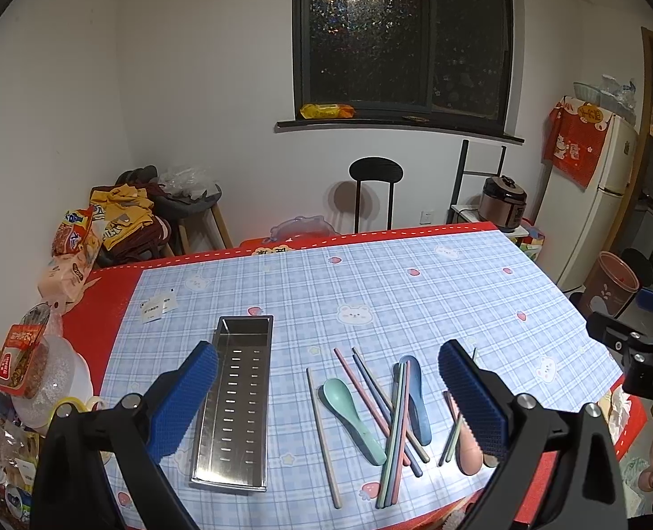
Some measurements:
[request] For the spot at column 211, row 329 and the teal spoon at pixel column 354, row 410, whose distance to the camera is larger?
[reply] the spot at column 211, row 329
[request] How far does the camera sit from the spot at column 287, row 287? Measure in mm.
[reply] 569 mm
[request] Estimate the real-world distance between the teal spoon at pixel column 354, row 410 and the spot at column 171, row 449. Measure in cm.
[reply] 33.0 cm
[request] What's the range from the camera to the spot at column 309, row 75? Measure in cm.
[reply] 111.4 cm
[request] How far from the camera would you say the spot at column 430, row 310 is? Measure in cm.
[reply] 51.1 cm
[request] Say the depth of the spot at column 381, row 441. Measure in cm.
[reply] 31.8 cm
